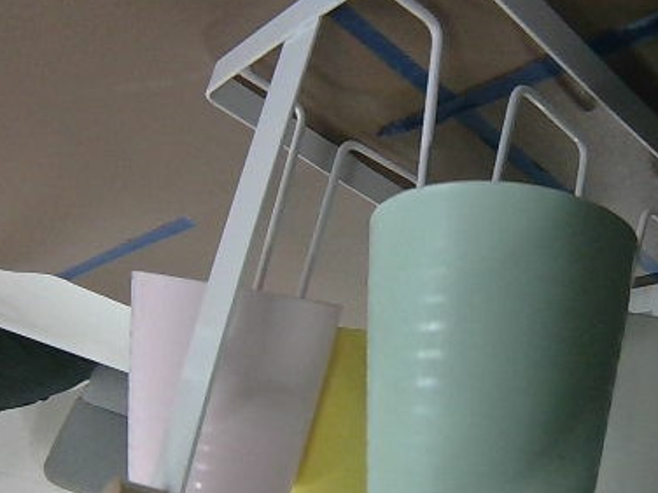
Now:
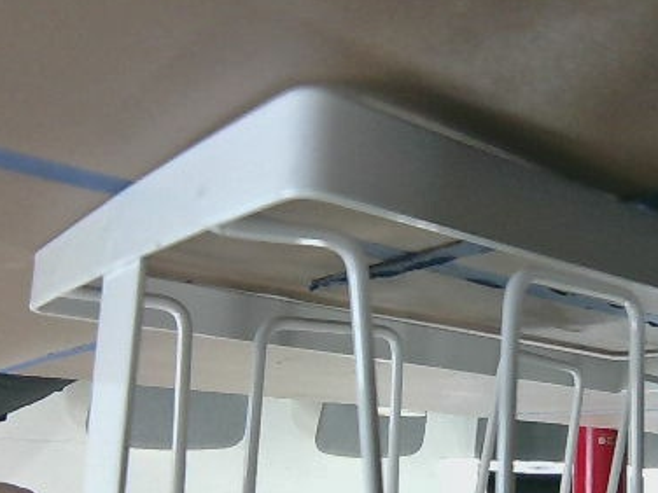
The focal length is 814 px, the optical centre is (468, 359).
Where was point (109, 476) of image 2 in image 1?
[274, 129]
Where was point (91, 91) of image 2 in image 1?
out of view
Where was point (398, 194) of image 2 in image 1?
out of view
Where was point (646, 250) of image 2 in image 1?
[594, 71]
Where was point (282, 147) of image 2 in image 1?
out of view
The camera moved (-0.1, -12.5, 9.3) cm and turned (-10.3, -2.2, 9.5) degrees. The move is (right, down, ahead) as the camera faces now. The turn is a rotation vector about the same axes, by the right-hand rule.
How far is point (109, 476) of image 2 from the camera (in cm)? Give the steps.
Match in image 1: (274, 129)
Lens distortion: small
With the camera's turn undone = (274, 129) rotated by (10.3, 2.2, -9.5) degrees = (245, 0)
Parallax in y = 0 - 476 = -476 px
Pixels from centre = 0 - 359 = -359 px
Depth = (focal length * move down - pixels from centre * move ahead) / parallax = (814 * (-12.5) - (-359) * 9.3) / (-476) = (-10175 - (-3338.7)) / (-476) = -6836.3 / (-476) = 14.4 cm
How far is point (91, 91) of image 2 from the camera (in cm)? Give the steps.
Match in image 1: out of view, so can't triangulate
Depth ~ 10.8 cm
